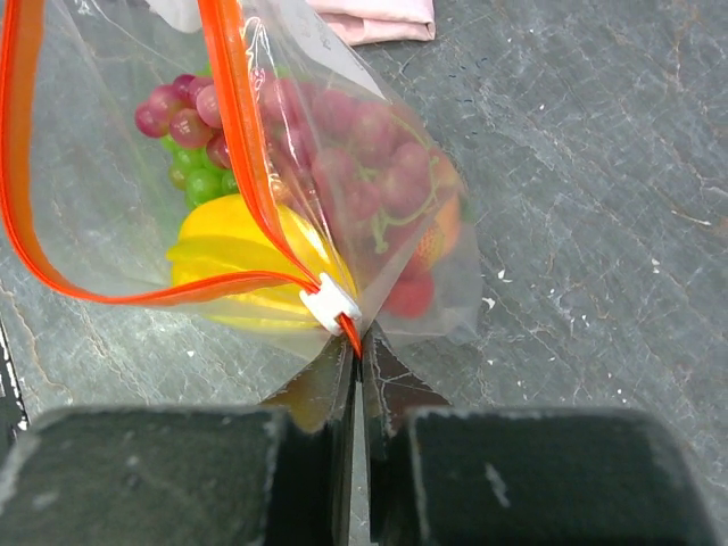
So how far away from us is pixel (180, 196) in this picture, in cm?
I'd say 35.9 centimeters.
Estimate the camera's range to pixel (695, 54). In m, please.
Close to 0.404 meters.
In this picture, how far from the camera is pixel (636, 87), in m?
It's roughly 0.395 meters from the lens.
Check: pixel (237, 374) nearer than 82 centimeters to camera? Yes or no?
yes
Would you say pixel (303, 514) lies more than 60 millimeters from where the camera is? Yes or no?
no
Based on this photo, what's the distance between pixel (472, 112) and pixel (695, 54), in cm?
Just about 22.0 centimeters.
